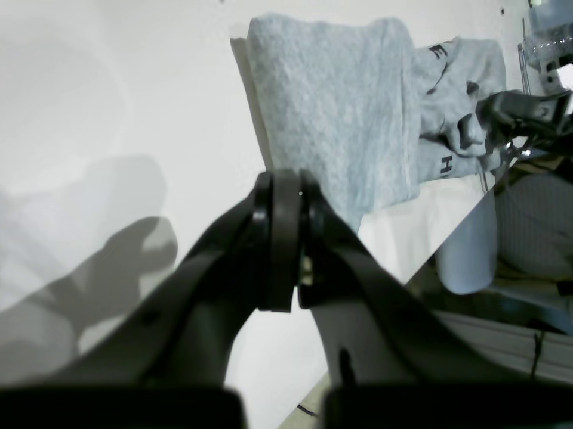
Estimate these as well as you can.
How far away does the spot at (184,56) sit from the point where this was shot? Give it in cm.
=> 19.9 centimeters.
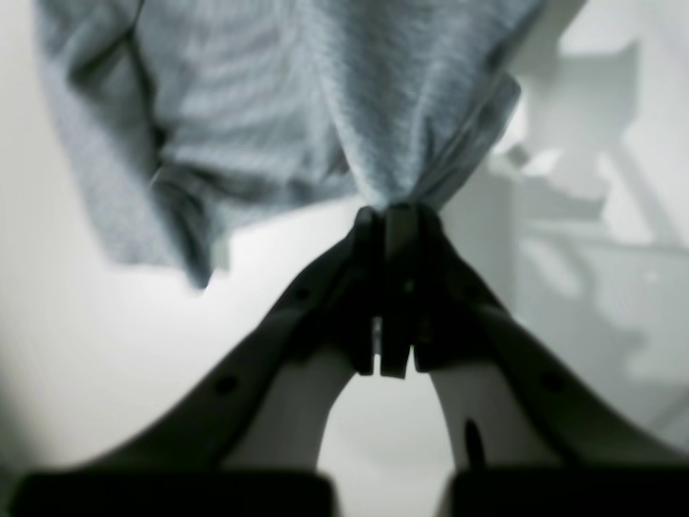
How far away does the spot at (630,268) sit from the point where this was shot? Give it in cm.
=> 17.3 centimeters.
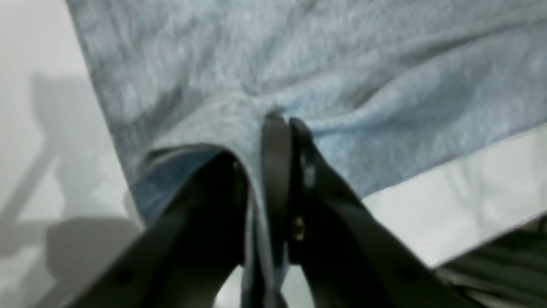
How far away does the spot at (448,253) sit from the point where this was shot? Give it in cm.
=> 28.3 centimeters.
